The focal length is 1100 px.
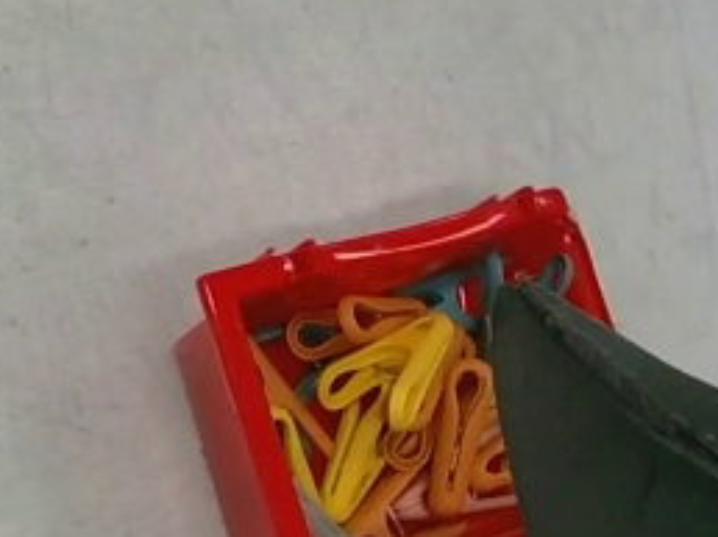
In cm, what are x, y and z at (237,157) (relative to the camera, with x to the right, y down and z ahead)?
(-4.9, -4.5, 43.6)

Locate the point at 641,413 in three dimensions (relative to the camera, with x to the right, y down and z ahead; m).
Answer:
(0.025, 0.013, 0.101)

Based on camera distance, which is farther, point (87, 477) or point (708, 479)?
point (87, 477)

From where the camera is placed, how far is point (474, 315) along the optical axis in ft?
1.418

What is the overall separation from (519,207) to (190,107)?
0.137 m

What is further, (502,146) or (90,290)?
(502,146)

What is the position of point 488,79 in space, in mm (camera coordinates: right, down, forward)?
(57, -86, 497)

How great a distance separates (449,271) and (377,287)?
0.122ft

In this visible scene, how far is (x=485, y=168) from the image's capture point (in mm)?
484

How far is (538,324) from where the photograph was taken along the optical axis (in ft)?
0.440

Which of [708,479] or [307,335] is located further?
[307,335]

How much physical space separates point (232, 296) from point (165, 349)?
7.5 cm

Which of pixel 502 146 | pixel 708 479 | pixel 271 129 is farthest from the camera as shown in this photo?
pixel 502 146

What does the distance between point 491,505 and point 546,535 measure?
0.971 ft

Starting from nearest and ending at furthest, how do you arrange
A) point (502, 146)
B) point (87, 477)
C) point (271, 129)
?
1. point (87, 477)
2. point (271, 129)
3. point (502, 146)

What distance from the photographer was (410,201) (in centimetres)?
46.4

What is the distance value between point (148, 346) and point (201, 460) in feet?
0.149

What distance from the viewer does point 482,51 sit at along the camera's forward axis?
0.499 metres

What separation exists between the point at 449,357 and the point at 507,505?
6.3 cm

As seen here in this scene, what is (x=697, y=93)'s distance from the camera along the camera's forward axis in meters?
0.546

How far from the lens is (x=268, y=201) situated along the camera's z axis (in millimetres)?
437

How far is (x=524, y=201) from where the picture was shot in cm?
39.1

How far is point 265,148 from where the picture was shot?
1.451 feet
